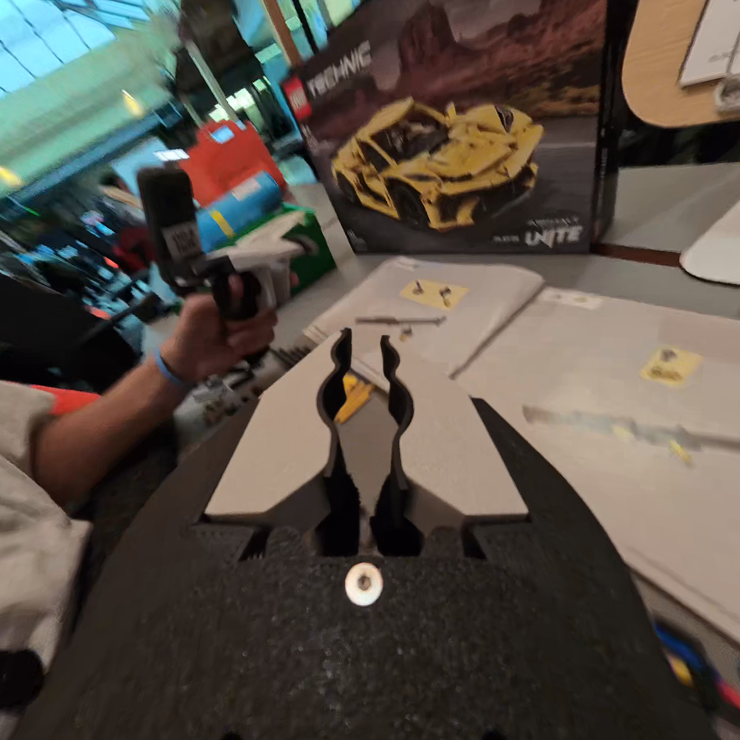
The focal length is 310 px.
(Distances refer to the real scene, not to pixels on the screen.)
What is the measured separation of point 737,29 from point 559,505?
292mm

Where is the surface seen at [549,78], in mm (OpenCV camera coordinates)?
(145, -235, 250)

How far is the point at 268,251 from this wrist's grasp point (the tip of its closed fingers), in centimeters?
15.7

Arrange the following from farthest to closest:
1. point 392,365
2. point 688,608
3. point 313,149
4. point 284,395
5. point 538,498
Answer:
point 313,149
point 688,608
point 392,365
point 284,395
point 538,498

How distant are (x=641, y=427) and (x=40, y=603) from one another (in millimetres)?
459

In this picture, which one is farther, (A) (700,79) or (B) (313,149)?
(B) (313,149)

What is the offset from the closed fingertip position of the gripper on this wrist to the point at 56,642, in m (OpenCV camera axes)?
(-0.244, 0.227, 0.090)

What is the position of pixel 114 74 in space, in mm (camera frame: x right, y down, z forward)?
(-3655, -4235, 4444)

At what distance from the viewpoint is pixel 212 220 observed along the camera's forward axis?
1096 mm

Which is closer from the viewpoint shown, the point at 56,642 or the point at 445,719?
the point at 445,719

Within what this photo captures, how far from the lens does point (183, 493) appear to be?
2.67 inches

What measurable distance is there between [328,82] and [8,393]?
0.52 m

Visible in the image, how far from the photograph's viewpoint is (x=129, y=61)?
14.754 feet

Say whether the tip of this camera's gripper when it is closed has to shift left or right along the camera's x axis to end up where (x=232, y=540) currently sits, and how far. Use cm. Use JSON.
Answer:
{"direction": "left", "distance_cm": 2.5}

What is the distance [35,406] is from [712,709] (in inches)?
23.23

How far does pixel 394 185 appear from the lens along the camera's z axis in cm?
41.9

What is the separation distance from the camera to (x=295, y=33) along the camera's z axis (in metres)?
4.27

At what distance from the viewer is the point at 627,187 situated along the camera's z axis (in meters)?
0.38

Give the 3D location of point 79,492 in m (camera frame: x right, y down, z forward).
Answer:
(-0.347, 0.147, 0.372)

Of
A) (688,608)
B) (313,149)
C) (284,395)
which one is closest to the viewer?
(284,395)

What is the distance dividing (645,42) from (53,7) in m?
7.11

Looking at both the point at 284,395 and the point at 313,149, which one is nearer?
the point at 284,395

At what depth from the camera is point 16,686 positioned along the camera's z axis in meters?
0.21

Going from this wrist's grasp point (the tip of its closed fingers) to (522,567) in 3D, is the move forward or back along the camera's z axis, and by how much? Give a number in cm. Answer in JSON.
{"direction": "back", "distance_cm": 9.7}

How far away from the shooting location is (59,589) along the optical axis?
261 millimetres

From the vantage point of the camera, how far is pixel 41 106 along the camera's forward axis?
414.8 cm

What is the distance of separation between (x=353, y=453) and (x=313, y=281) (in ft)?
1.30
